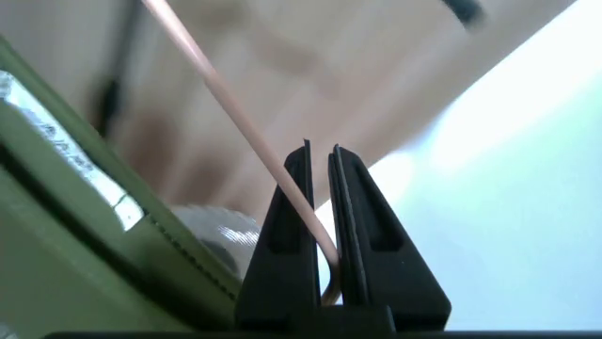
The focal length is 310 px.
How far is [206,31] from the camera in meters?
0.59
